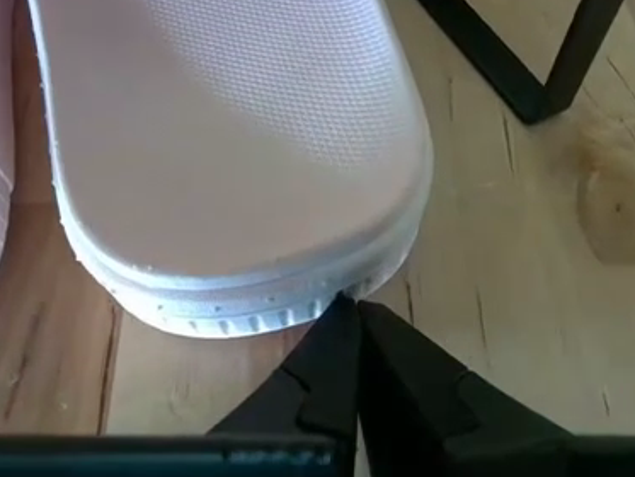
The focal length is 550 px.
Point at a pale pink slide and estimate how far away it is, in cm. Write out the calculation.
Pixel: (225, 123)
Edges: (49, 142), (411, 76)
Size in the image = sqrt((411 - 49)**2 + (142 - 76)**2) = 368 px
Physical size ~ 8.4 cm
Depth = focal length * physical size / size in the image = 550 * 8.4 / 368 = 12.6 cm
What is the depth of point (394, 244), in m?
0.117
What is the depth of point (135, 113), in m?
0.128
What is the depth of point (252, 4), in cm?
14.3
